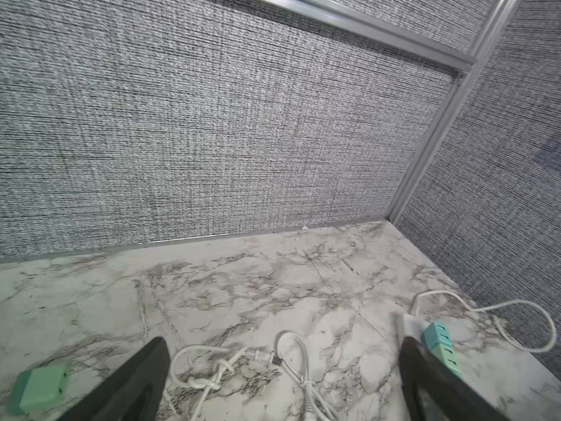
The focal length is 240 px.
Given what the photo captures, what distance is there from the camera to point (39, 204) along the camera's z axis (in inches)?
16.55

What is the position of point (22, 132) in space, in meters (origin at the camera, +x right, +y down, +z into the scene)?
(-0.399, -0.113, 0.363)

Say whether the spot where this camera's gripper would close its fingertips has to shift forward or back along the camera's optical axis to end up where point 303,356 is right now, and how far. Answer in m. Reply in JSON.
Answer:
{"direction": "forward", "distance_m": 0.299}

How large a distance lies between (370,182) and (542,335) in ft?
1.700

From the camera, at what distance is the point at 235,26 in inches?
15.58

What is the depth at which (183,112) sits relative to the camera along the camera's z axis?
435 mm

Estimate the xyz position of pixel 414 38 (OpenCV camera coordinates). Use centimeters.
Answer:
(28.6, -34.4, 50.9)

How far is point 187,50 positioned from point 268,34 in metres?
0.142

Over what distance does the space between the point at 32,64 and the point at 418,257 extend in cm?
88.3

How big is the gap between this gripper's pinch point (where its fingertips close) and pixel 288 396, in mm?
327

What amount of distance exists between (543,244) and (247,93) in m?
0.719

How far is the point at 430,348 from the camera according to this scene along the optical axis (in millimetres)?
411

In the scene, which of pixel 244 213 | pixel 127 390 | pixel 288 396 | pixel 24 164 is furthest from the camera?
pixel 244 213

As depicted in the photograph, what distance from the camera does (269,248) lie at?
57.5 centimetres

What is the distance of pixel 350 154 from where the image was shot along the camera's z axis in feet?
2.144

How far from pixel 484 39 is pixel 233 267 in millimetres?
805

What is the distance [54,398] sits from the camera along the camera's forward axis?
0.906ft

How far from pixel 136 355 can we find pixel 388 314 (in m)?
0.532

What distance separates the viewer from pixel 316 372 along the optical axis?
1.247 ft

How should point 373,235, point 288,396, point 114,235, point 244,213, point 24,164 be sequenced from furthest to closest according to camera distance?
1. point 373,235
2. point 244,213
3. point 114,235
4. point 24,164
5. point 288,396

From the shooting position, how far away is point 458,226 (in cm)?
67.7

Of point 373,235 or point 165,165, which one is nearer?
point 165,165

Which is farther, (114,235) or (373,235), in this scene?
(373,235)

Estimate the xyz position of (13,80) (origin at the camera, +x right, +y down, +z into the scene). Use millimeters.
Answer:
(-373, -170, 330)

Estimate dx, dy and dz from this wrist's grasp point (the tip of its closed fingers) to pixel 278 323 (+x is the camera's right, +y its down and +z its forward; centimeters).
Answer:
(-0.3, 14.4, 33.5)

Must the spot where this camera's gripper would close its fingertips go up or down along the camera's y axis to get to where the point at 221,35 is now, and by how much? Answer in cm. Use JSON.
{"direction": "up", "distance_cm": 32.5}
